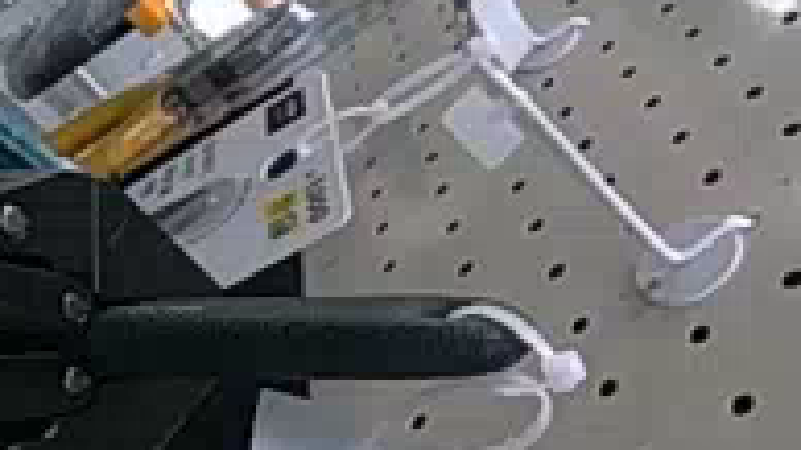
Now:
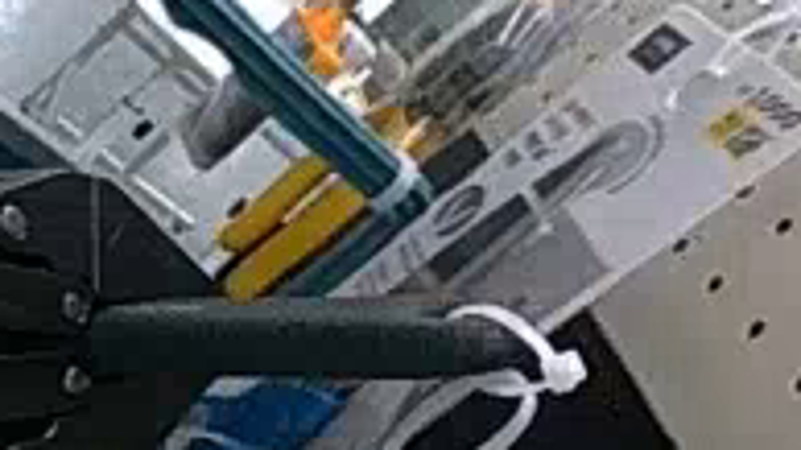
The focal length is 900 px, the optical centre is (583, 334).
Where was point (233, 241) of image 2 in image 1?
out of view
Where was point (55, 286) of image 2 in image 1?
on the gripper
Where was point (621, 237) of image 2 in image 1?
hidden
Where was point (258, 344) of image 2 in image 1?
on the gripper
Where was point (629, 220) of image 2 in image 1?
hidden
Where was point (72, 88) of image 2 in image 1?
out of view
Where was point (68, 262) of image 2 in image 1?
on the gripper
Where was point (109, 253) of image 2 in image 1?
on the gripper
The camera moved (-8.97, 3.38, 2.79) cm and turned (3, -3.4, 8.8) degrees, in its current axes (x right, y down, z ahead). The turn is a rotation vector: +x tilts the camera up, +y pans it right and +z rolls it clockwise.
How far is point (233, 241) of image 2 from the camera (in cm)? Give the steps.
Same point in image 1: out of view, so can't triangulate
Depth ≈ 37.2 cm
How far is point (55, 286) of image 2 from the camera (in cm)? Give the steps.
Same point in image 1: it moves with the camera, so can't triangulate
Depth ≈ 11.9 cm
